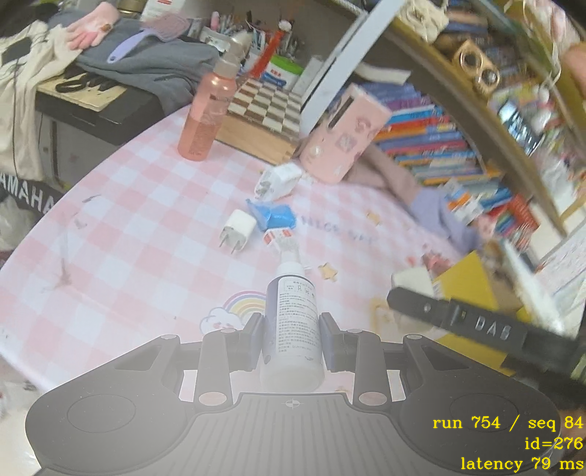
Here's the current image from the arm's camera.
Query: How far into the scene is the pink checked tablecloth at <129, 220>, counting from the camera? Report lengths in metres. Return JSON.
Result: {"answer_m": 0.221}
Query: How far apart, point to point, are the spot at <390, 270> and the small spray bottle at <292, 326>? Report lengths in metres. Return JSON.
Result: {"answer_m": 0.311}
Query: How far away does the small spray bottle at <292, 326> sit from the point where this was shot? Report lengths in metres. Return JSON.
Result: {"answer_m": 0.126}
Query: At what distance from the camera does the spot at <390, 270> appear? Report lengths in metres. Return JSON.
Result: {"answer_m": 0.399}
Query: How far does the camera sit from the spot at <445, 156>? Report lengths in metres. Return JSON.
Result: {"answer_m": 0.620}
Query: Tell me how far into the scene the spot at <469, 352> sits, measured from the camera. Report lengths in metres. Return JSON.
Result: {"answer_m": 0.258}
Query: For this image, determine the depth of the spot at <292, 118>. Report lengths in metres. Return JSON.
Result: {"answer_m": 0.437}
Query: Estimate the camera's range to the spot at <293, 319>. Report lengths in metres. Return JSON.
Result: {"answer_m": 0.130}
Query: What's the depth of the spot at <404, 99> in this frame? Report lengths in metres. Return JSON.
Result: {"answer_m": 0.544}
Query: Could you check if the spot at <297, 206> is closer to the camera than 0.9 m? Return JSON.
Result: {"answer": true}
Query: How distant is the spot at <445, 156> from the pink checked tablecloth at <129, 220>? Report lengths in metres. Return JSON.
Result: {"answer_m": 0.723}
